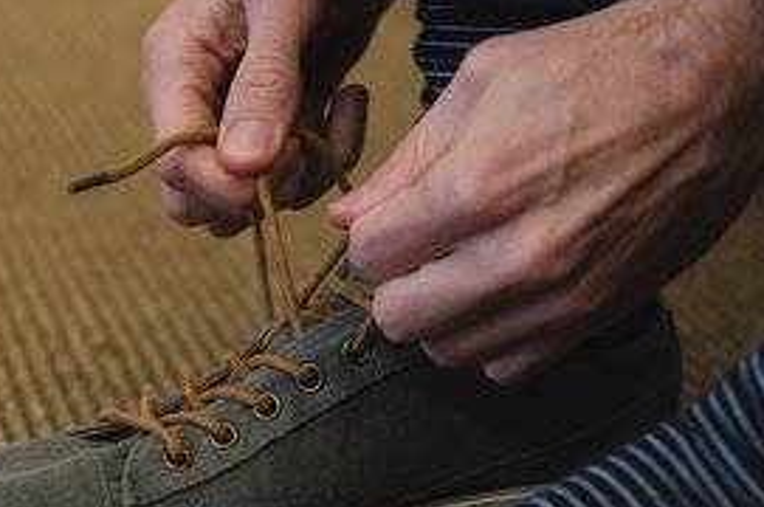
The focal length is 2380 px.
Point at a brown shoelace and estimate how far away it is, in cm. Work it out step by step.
Pixel: (272, 305)
Edge pixels: (187, 463), (297, 130)
Span in the image = √((297 − 187)² + (463 − 130)²) = 351 px
Real span ≈ 12.3 cm
Depth = focal length × real span ÷ span in the image = 2380 × 12.3 ÷ 351 = 83.4 cm
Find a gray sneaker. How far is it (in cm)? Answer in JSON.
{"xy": [272, 471], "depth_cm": 81.3}
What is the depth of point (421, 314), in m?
0.78
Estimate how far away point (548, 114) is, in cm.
75.0
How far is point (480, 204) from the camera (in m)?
0.75
